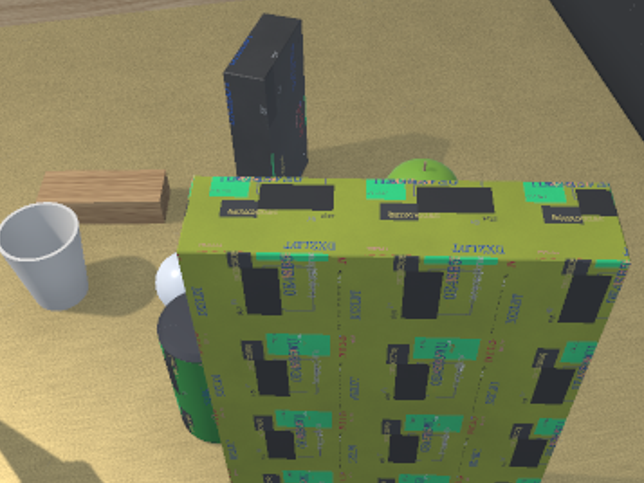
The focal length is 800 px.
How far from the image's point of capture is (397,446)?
488 millimetres

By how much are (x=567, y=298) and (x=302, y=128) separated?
1.542ft

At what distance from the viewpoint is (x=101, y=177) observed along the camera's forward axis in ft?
2.623

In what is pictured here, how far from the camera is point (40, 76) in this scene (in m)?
0.967

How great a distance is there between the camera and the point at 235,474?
527 mm

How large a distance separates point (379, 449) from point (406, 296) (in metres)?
0.152

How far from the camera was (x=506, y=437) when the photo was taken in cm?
47.4

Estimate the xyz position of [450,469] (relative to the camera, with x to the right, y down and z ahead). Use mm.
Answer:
(81, 145, 507)

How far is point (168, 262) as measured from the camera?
69.2cm

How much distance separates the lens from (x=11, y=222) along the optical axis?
69.7 cm

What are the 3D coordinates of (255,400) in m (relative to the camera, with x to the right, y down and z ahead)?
(-0.038, 0.091, 0.456)

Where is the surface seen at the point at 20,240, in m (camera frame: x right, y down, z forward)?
(-0.267, -0.001, 0.711)

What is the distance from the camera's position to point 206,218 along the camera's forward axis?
377mm

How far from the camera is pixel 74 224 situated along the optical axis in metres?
0.688
